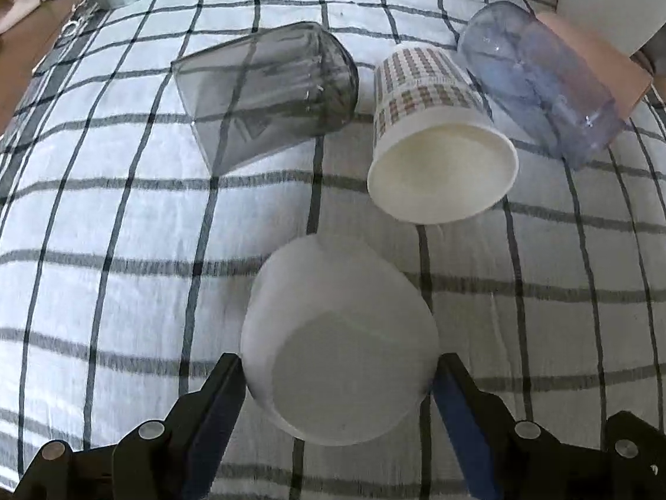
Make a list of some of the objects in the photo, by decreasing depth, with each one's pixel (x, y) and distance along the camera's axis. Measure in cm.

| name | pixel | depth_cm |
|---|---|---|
| gray transparent cup | [543, 85] | 18.3 |
| gray transparent cup | [259, 94] | 16.5 |
| patterned paper cup | [438, 157] | 15.4 |

